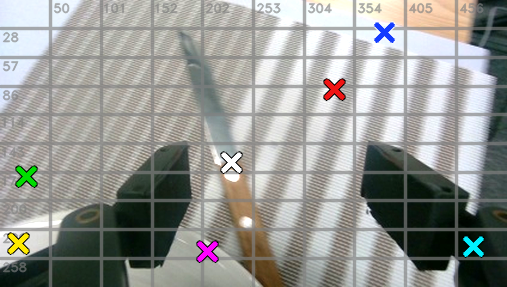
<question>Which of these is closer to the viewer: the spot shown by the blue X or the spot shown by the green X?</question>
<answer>The closer one is the spot shown by the green X.</answer>
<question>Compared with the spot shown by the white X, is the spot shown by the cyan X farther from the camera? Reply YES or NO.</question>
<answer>NO</answer>
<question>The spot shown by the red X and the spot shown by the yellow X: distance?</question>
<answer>Best guess: 7.4 in.</answer>
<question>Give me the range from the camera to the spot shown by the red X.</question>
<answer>Looks like 6.8 in.</answer>
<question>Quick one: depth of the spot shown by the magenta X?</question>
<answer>Approximately 4.5 in.</answer>
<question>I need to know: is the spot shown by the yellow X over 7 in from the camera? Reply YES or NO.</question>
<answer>NO</answer>
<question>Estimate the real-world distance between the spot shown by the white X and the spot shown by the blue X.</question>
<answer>Close to 5.7 in.</answer>
